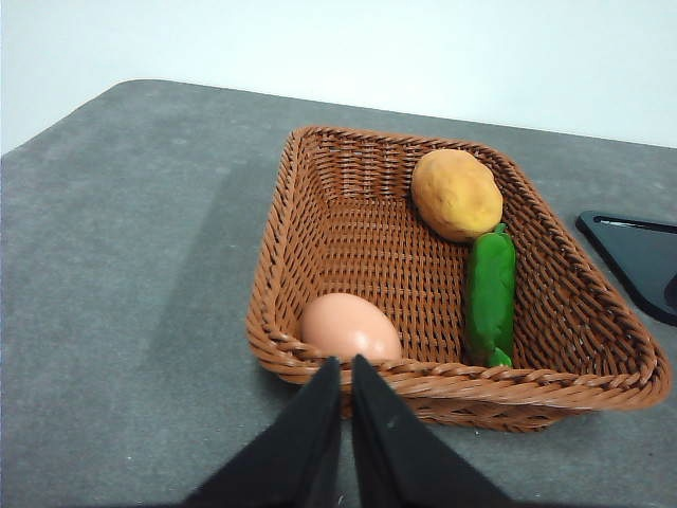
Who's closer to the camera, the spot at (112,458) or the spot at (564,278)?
I'd say the spot at (112,458).
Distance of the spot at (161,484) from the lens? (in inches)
I'd estimate 8.2 inches.
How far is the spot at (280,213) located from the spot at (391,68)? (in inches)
Estimated: 17.5 inches.
